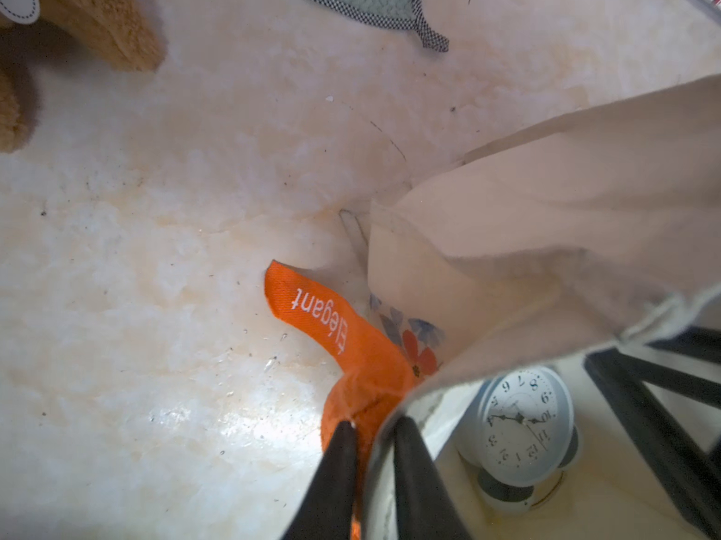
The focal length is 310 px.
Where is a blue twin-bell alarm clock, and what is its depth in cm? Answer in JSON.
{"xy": [517, 437], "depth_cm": 28.3}
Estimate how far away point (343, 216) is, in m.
0.28
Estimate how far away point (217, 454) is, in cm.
25.2
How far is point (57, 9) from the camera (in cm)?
18.8
